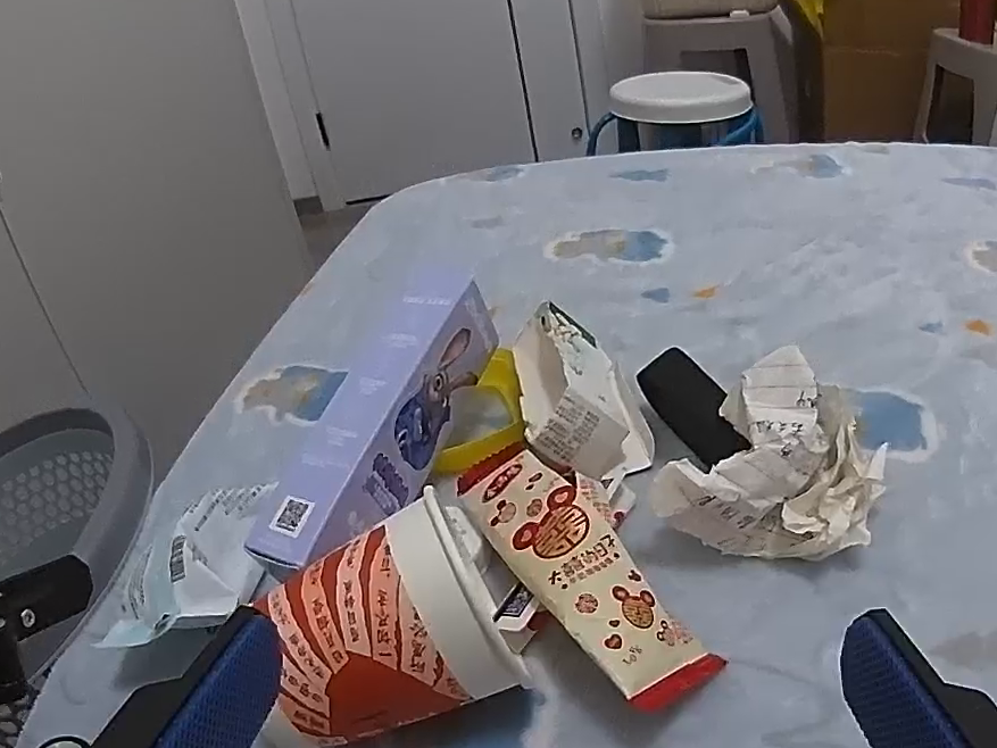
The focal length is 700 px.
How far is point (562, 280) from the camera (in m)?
0.451
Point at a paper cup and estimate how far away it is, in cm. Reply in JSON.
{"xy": [389, 633], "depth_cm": 18.2}
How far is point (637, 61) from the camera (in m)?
1.672
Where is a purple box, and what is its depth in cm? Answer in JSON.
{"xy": [357, 470], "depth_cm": 25.0}
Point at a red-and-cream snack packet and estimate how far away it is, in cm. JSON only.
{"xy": [547, 521], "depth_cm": 24.2}
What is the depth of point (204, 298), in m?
0.825
